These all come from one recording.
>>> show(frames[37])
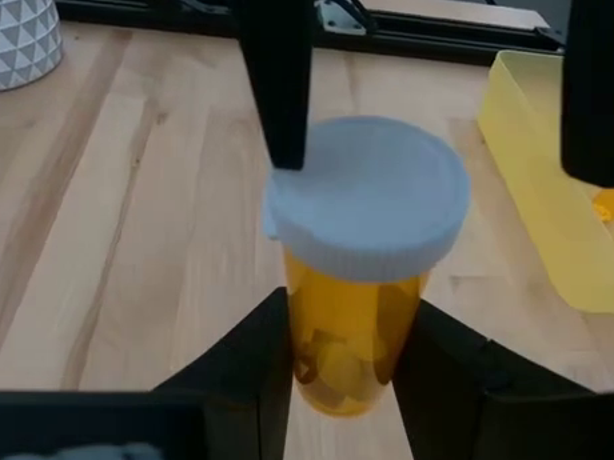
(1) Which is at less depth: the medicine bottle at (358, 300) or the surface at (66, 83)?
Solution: The medicine bottle at (358, 300).
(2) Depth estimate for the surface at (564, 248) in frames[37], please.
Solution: 31.6cm.
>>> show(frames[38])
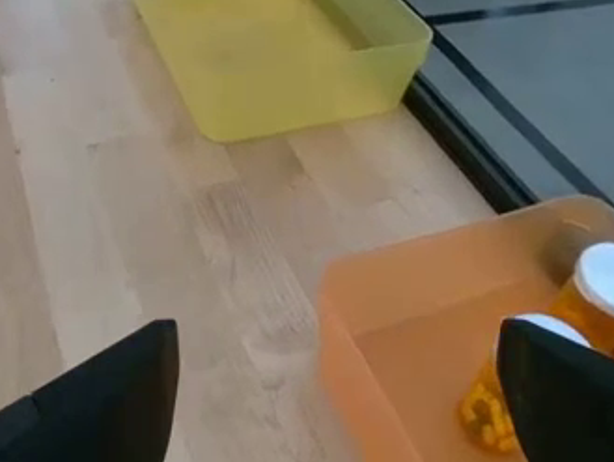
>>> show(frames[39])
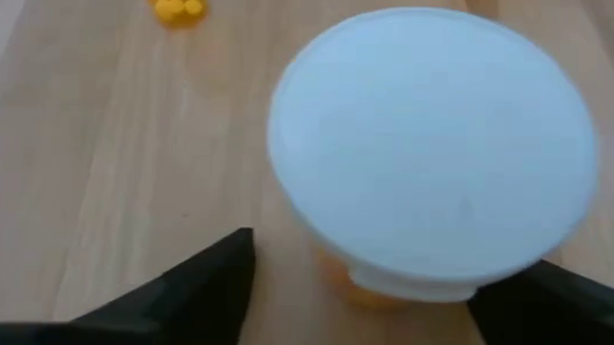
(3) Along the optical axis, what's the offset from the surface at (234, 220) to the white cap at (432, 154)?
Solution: -6.7cm.
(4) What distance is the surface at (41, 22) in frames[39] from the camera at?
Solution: 15.9cm.
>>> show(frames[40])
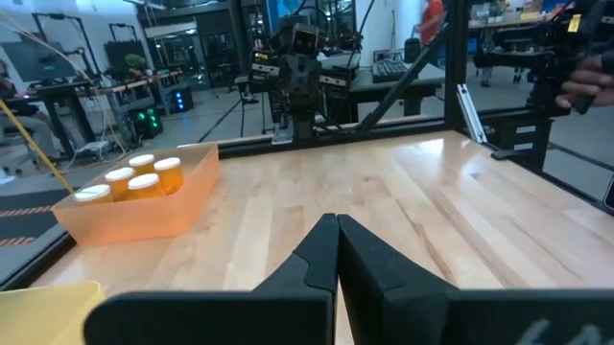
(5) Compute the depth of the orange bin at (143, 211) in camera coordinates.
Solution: 42.9cm.
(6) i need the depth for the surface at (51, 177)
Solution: 345.7cm.
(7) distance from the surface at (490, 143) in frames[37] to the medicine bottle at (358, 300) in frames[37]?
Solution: 40.6cm.
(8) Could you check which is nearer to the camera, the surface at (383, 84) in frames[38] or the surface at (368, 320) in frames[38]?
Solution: The surface at (368, 320) in frames[38].
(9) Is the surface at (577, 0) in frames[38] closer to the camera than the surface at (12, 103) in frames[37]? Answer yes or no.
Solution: No.
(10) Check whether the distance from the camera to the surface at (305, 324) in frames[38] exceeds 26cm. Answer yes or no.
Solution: Yes.
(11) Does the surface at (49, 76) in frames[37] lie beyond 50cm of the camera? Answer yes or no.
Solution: No.
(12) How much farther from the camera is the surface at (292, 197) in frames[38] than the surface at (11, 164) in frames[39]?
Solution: 28.2cm.
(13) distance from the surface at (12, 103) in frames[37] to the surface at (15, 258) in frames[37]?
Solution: 16.9cm.
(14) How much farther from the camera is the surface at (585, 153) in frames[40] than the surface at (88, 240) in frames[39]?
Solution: 230.7cm.
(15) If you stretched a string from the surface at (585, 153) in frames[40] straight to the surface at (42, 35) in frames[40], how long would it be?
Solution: 559.4cm.
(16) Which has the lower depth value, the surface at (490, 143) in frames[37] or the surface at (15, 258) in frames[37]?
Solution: The surface at (15, 258) in frames[37].
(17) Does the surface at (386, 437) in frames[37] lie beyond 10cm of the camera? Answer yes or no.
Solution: Yes.
